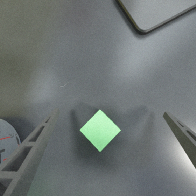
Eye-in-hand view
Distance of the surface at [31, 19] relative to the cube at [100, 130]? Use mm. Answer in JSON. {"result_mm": 181}
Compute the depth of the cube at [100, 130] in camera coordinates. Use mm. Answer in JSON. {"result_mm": 100}
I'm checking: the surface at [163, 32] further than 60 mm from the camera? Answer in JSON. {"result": true}
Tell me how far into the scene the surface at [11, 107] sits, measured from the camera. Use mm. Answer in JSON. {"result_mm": 138}
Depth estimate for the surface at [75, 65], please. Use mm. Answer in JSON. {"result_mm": 140}
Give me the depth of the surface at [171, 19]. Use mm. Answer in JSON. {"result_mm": 135}
